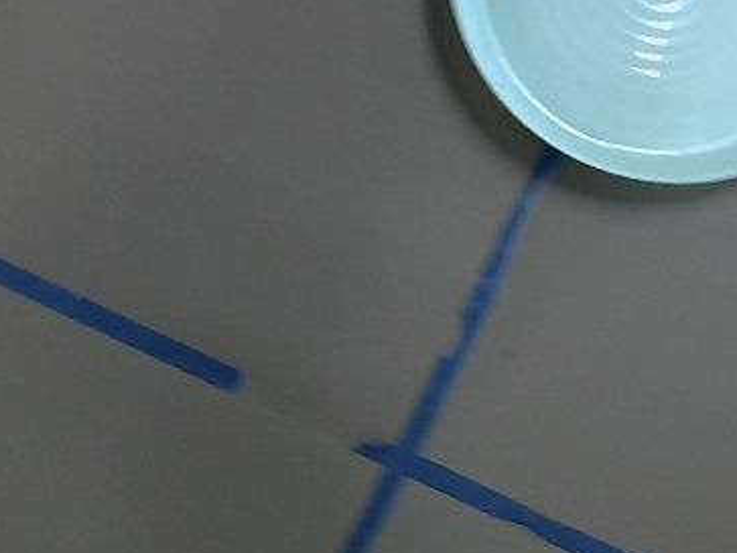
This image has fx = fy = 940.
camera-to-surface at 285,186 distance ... 38cm
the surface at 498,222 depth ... 38cm
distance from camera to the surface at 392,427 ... 38cm
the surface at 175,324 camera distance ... 38cm
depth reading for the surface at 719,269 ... 38cm
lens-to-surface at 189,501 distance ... 38cm
